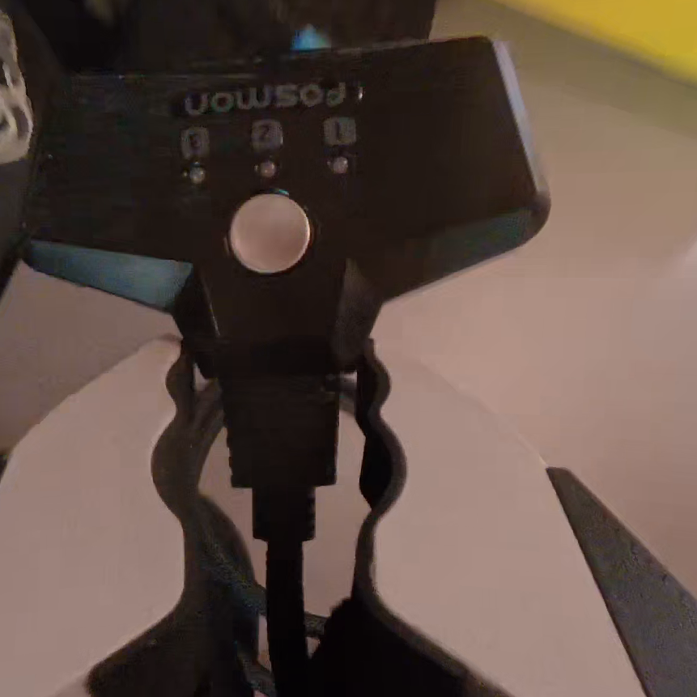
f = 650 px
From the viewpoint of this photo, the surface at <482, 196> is 4.7 in away.
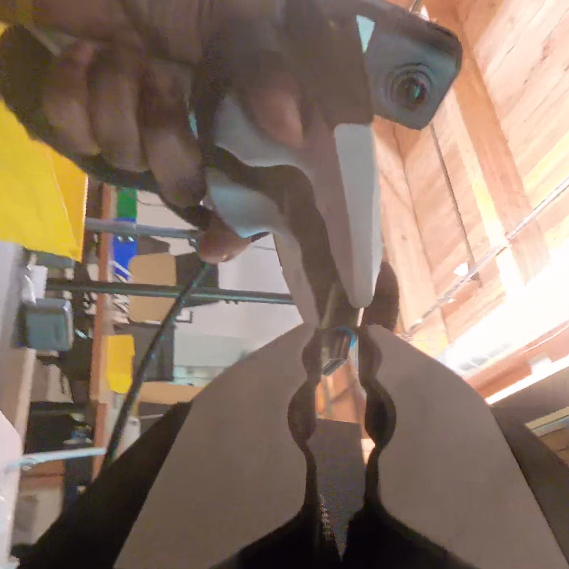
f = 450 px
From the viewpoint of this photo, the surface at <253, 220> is 7.4 in away.
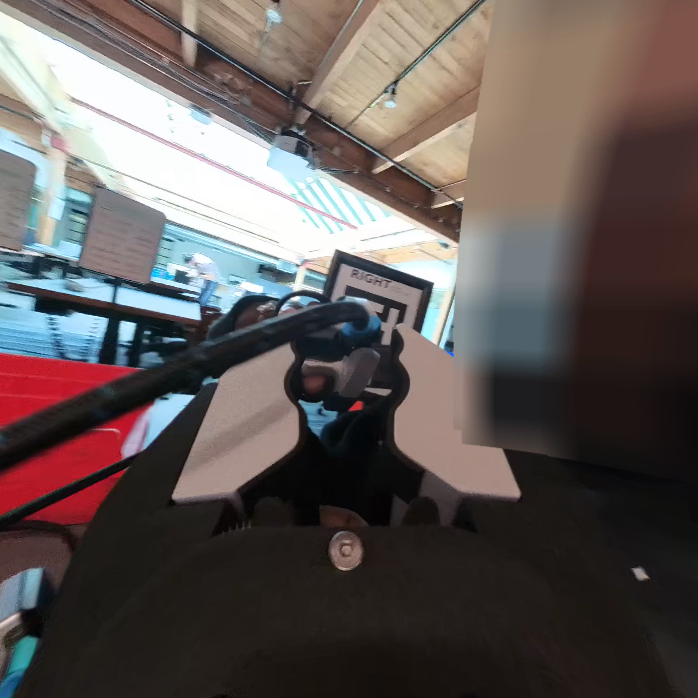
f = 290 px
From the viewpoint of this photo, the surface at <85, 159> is 184.9 in away.
